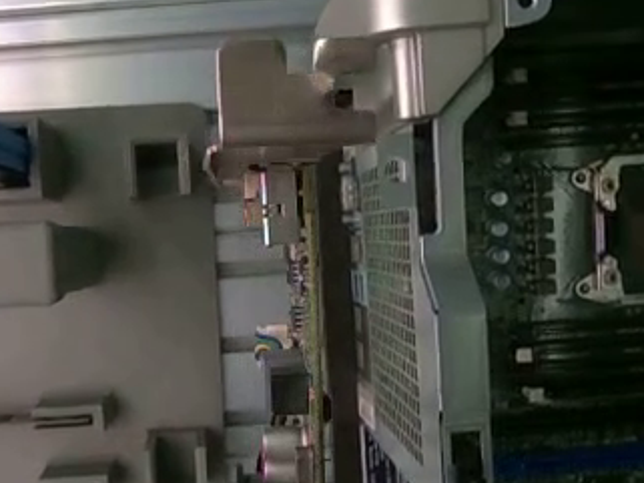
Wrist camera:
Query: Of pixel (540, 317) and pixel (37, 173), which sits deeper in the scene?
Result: Pixel (540, 317)
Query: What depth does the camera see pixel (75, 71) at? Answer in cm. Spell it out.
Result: Forty centimetres
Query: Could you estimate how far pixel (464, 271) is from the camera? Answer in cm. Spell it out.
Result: Twenty-seven centimetres
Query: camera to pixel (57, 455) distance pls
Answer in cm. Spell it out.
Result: Forty centimetres
